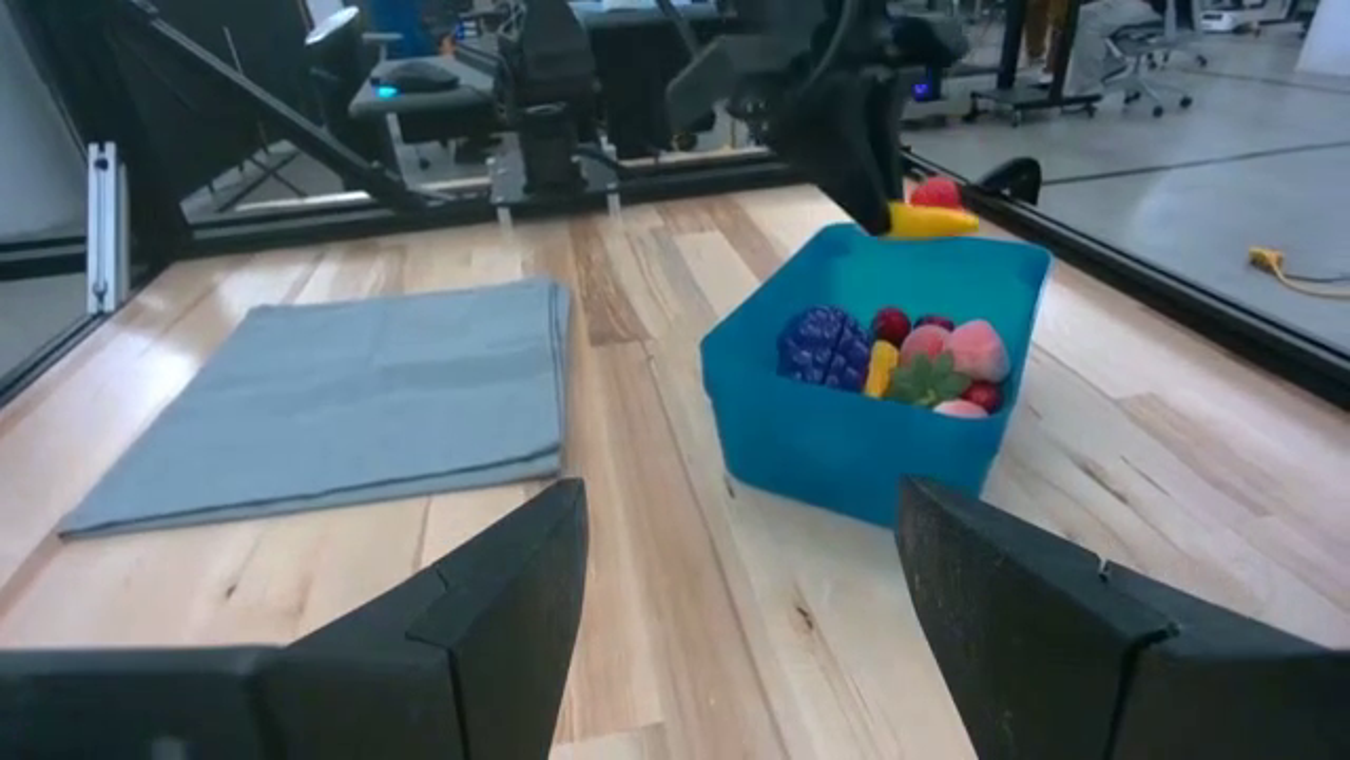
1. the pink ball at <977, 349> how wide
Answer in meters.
around 0.027 m
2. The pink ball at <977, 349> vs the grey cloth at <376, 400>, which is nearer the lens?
the pink ball
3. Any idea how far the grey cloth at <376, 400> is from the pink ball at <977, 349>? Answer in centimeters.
around 32.8 cm
